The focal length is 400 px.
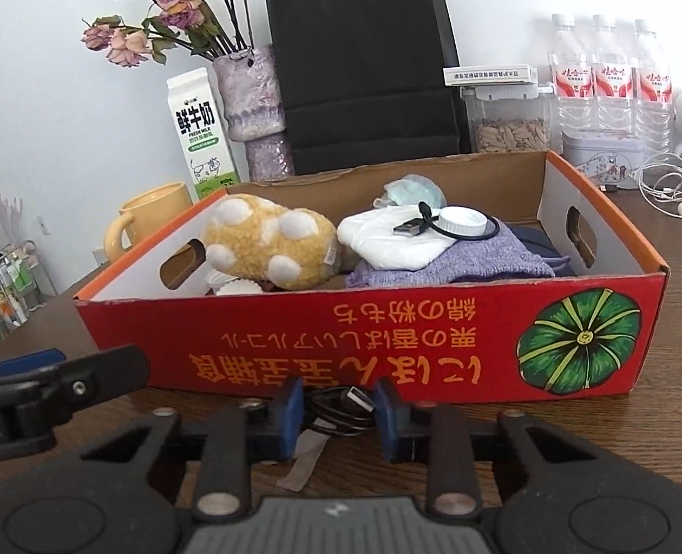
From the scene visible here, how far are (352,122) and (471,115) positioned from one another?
0.165m

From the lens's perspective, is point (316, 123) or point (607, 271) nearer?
point (607, 271)

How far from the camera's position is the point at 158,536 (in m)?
0.044

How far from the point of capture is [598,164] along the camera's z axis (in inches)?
15.55

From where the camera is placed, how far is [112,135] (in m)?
0.904

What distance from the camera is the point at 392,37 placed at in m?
0.450

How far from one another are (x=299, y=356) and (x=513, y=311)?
10.0 cm

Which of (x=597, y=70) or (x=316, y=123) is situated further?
(x=316, y=123)

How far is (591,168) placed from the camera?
1.311ft

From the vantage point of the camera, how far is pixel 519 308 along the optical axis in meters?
0.149

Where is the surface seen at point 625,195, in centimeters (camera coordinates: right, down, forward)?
(33.3, -9.8, 37.8)

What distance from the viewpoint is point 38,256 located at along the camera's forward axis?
144.1 centimetres

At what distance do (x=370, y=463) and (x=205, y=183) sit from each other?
560 mm

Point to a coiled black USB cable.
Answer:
(338,401)

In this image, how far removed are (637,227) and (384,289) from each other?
0.313 meters

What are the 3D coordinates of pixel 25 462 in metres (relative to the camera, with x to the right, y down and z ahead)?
(-0.216, 0.124, 0.189)

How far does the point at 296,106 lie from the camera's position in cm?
56.0

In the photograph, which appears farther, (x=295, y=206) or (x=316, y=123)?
(x=316, y=123)
